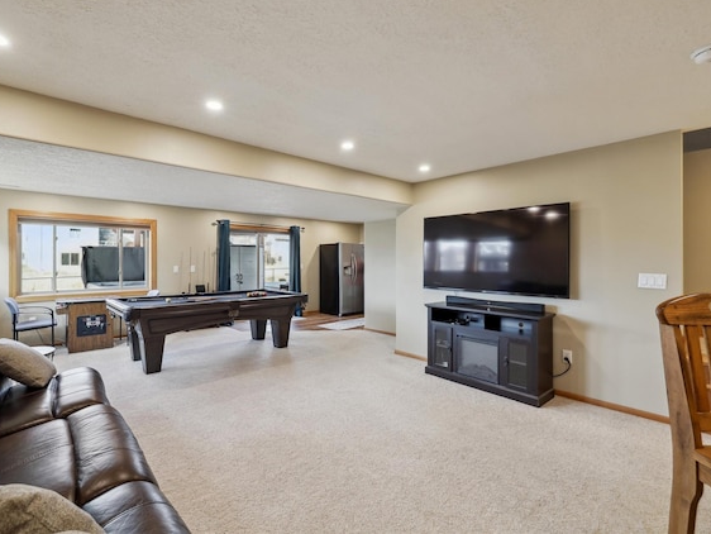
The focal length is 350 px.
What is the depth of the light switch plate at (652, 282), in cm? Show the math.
Edge pixels: (637, 280), (667, 281)
Physical size ≈ 25.5 cm
Size in pixels = √((667 - 637)² + (281 - 280)²) = 30 px
Distance = focal length · physical size / size in pixels = 350 · 25.5 / 30 = 297.5 cm
